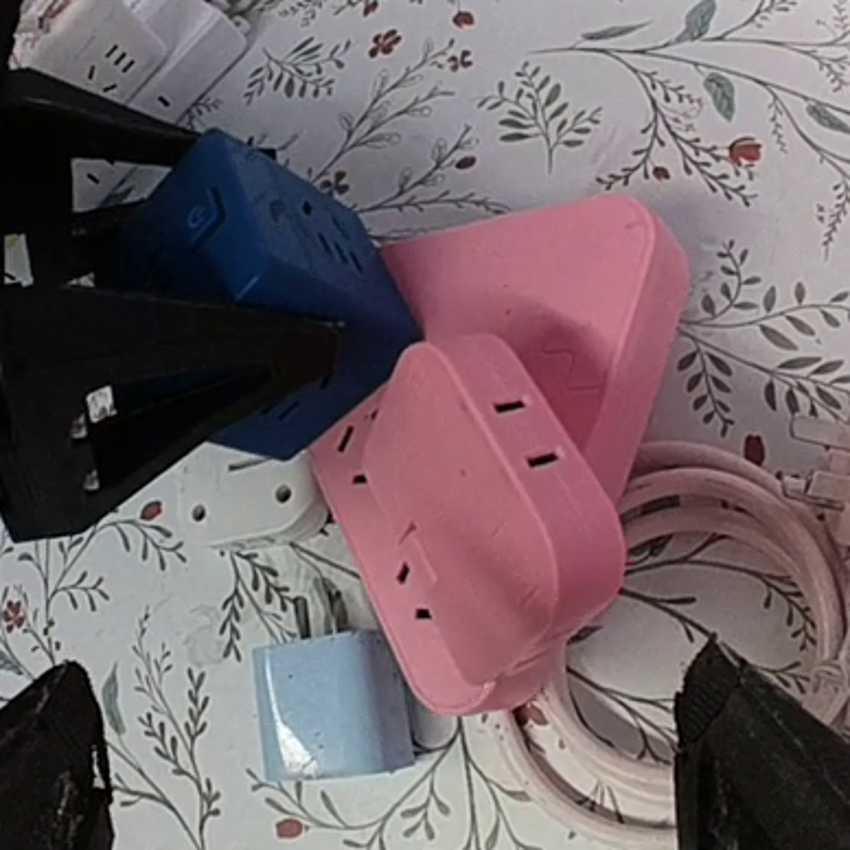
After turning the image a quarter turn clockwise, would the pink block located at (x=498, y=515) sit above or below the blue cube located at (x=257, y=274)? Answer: below
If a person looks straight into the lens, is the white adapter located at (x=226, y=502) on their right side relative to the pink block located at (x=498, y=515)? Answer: yes
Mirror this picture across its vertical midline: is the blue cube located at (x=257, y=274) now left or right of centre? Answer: right
